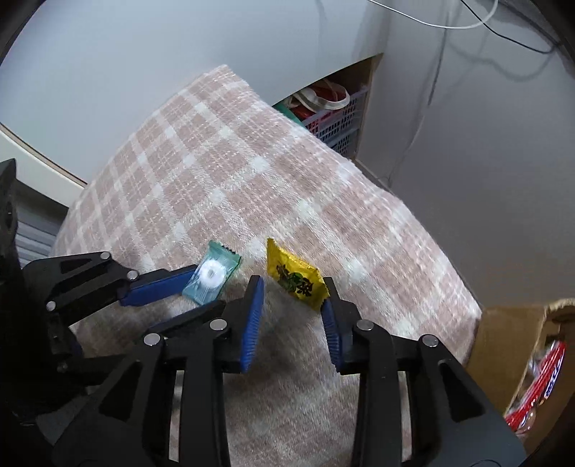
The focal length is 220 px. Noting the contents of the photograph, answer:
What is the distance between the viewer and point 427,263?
11.6 centimetres

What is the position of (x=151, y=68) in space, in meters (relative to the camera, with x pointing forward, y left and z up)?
(0.162, 0.153, 0.176)

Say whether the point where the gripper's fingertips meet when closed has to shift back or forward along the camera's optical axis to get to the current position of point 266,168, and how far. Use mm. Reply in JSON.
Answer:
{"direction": "forward", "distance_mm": 22}

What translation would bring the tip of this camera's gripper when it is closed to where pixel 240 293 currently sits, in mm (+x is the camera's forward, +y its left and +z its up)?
(1, 31, -5)

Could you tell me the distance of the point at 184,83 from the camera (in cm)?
20.6

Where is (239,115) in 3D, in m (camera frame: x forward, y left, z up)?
(0.171, 0.042, 0.096)

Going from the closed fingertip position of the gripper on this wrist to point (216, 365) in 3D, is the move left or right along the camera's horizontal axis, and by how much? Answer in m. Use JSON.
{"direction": "left", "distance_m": 0.025}

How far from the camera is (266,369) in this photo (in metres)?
0.114

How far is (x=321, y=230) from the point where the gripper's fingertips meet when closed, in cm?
3.9

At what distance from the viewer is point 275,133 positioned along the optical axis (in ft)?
0.519

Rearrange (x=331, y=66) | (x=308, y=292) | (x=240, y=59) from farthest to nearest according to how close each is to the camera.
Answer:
(x=331, y=66) → (x=240, y=59) → (x=308, y=292)

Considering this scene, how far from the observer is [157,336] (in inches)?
2.58

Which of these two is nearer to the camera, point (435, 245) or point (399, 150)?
point (435, 245)

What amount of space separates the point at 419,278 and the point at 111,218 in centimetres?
26.5

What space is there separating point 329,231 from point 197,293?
9.2 centimetres

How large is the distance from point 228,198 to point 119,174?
14.9 centimetres

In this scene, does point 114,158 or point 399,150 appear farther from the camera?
point 399,150

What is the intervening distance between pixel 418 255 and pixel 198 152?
18.2 centimetres

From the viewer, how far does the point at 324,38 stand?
0.874 feet

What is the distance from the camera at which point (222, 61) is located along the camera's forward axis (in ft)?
0.708

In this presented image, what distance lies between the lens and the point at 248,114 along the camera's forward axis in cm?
16.9

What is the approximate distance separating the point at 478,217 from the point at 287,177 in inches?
23.81

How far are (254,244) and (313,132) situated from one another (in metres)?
0.467

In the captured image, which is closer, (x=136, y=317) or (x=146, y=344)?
(x=146, y=344)

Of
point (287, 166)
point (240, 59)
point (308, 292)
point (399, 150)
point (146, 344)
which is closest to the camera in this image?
point (146, 344)

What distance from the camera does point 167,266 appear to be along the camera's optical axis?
5.68 inches

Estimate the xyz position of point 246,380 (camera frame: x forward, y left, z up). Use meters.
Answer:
(0.113, 0.027, -0.097)
